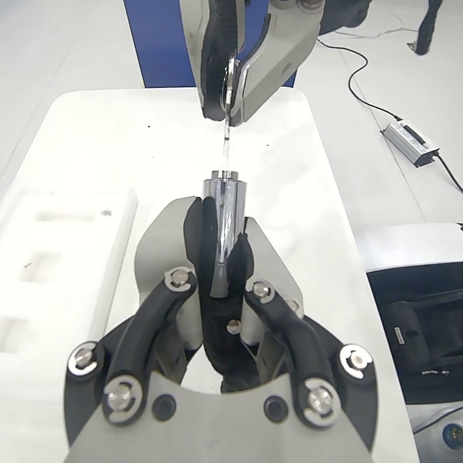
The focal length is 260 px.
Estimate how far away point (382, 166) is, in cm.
133.9
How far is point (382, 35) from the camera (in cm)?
209.1
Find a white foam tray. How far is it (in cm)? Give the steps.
Position in the image: (32, 291)
Edge pixels: (0, 394), (54, 192)
Size in pixels = sqrt((54 - 0)^2 + (394 - 192)^2) = 209 px
Actual size: about 28.5 cm
Depth = focal length * actual size / size in pixels = 260 * 28.5 / 209 = 35.5 cm
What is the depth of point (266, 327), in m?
0.079
